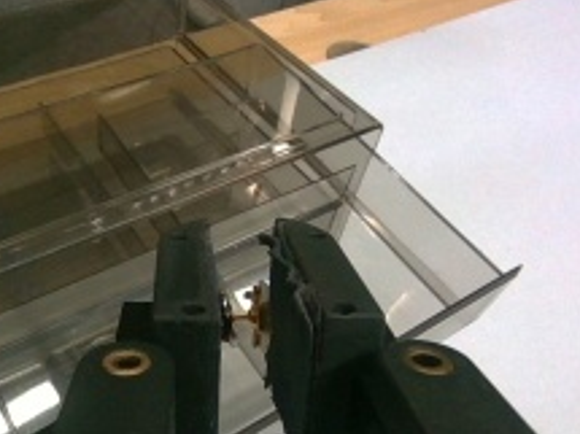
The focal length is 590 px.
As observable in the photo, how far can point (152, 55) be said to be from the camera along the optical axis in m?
0.280

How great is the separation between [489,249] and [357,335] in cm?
27.9

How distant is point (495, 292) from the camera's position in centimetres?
18.8

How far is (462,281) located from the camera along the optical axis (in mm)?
199

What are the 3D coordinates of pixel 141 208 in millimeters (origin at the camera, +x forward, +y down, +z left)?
(170, -2, 44)

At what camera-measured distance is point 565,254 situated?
0.347 m

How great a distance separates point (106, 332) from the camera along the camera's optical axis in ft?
0.610

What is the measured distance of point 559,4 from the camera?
1.824 feet

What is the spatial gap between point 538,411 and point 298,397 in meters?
0.229

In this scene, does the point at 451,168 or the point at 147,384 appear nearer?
the point at 147,384

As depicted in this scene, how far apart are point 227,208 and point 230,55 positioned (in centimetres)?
9.7

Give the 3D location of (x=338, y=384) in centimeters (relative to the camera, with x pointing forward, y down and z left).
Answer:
(7.9, 2.2, -0.6)

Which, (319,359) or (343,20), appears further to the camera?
(343,20)

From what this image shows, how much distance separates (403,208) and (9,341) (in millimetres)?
138

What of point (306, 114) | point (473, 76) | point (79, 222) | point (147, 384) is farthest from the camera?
point (473, 76)

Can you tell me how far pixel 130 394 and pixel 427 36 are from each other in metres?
0.468

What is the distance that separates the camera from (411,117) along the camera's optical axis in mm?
410

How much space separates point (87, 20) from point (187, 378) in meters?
0.223

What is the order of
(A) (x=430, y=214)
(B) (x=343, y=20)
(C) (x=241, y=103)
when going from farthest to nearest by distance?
(B) (x=343, y=20) > (C) (x=241, y=103) > (A) (x=430, y=214)

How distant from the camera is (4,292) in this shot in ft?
0.495

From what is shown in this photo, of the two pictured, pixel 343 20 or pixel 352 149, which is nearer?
pixel 352 149

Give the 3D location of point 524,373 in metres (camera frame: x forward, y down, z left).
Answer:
(0.288, 0.073, -0.106)

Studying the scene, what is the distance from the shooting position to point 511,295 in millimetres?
319
